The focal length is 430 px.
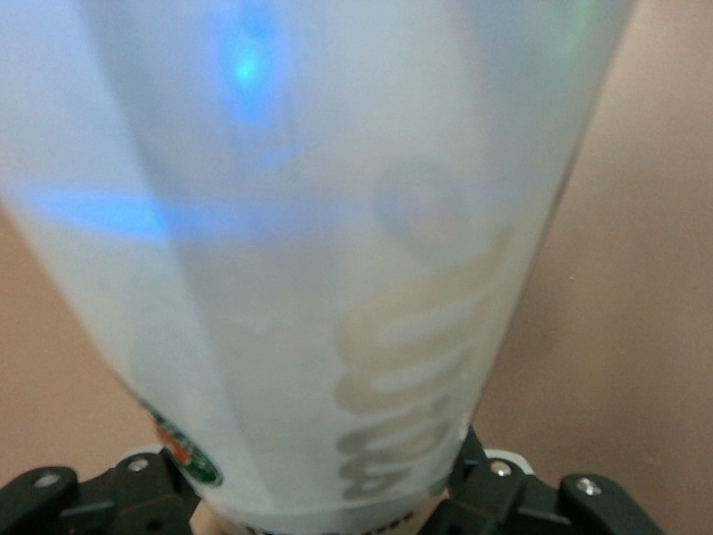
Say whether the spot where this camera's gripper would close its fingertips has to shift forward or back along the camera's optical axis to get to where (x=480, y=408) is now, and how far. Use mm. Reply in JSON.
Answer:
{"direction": "forward", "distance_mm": 39}

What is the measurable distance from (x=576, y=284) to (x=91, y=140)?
253 millimetres

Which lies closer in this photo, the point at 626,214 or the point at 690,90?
the point at 626,214

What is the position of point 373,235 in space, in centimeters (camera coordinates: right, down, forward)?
(0.4, -1.0, 12.3)

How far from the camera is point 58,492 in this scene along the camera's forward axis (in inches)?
3.87

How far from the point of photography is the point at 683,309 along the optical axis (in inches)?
9.81

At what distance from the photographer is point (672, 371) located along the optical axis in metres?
0.220

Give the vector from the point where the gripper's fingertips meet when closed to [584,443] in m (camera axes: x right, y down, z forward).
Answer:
(0.112, 0.015, 0.029)

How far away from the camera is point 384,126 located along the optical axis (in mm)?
131

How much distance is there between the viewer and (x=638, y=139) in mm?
382

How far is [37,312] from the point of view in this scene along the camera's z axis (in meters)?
0.232

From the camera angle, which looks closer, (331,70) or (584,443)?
(331,70)

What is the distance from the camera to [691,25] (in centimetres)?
60.1

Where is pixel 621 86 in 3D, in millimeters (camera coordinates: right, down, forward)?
(278, -198, 456)

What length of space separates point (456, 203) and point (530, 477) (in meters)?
0.094

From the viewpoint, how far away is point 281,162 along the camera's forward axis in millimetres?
119

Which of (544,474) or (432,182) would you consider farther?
(544,474)

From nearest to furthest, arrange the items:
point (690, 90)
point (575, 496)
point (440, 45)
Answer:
point (575, 496), point (440, 45), point (690, 90)

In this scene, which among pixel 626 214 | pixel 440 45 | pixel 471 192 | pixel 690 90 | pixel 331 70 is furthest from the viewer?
pixel 690 90

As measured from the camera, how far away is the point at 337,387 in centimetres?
11.0

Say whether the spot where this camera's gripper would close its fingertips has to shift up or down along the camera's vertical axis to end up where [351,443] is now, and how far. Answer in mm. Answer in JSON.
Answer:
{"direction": "up", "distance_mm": 19}

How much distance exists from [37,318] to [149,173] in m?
0.171

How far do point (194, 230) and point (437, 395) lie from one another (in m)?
0.086

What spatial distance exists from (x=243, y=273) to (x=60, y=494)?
0.065 meters

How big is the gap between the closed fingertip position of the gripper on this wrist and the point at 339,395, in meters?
0.063

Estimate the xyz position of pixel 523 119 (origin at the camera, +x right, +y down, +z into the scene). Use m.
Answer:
(0.090, -0.084, 0.237)

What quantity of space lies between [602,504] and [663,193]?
0.312 meters
